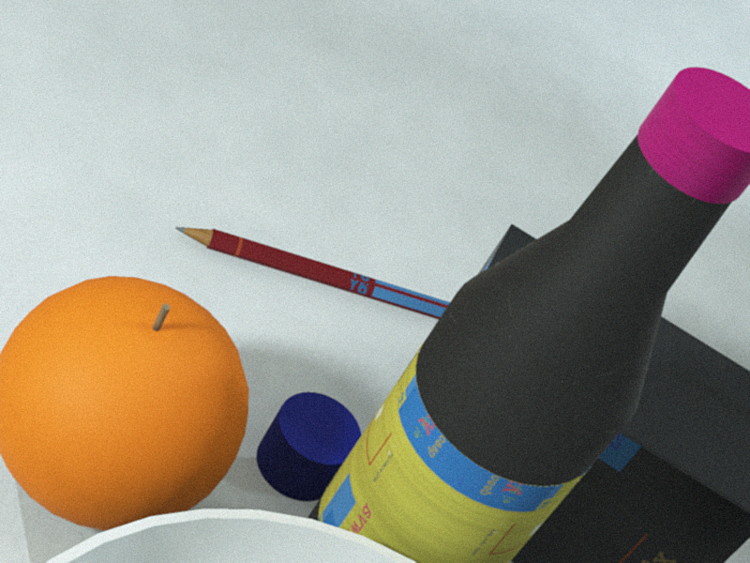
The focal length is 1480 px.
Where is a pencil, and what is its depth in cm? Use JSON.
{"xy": [317, 271], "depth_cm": 59.9}
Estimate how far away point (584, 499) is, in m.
0.516
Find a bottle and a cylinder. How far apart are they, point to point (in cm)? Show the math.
Bottle: pixel (545, 347), depth ≈ 38.7 cm
Cylinder: pixel (307, 445), depth ≈ 51.3 cm
Difference in the image plane ≈ 7.8 cm
Depth difference = 51.3 - 38.7 = 12.6 cm
Distance = √(difference in the image plane² + depth difference²) = √(7.8² + 12.6²) = 14.8 cm
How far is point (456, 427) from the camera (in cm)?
40.7
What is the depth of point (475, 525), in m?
0.424
